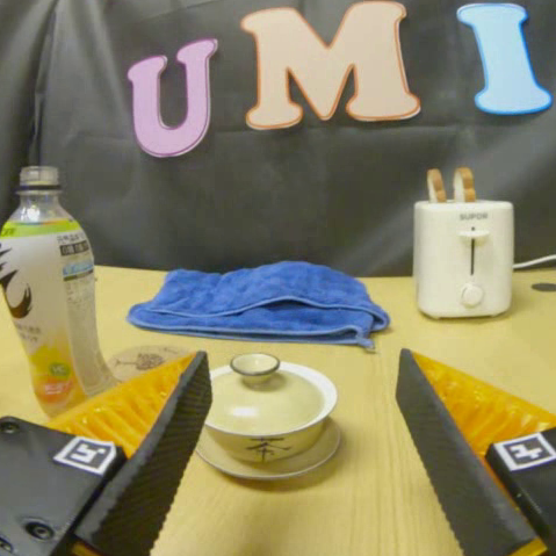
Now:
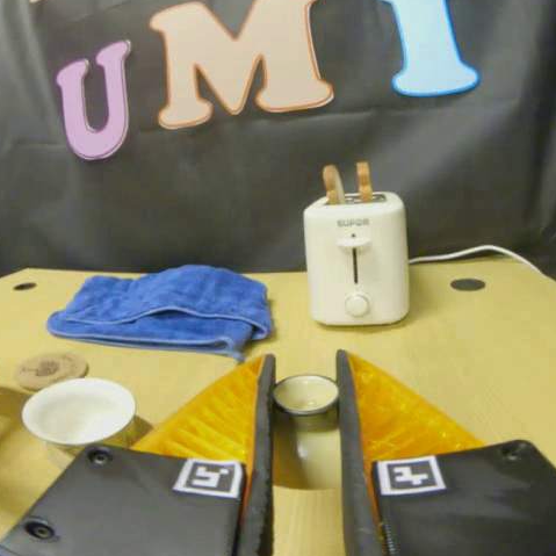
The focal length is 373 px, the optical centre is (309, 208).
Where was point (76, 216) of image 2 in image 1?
[139, 213]
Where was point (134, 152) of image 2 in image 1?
[211, 152]
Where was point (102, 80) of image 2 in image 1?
[183, 77]
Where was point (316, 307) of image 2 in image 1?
[427, 299]
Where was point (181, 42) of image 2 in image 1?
[273, 45]
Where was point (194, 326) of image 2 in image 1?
[312, 317]
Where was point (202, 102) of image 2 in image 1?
[293, 105]
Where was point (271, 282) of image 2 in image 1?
[364, 281]
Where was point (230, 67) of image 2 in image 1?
[322, 74]
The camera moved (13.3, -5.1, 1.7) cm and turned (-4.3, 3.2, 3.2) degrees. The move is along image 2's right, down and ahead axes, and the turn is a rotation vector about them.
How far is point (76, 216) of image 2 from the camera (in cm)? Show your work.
In image 1: (139, 213)
Lens distortion: too large to triangulate
Depth ≈ 86.1 cm
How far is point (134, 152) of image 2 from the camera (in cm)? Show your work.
In image 1: (211, 152)
Lens distortion: too large to triangulate
Depth ≈ 81.3 cm
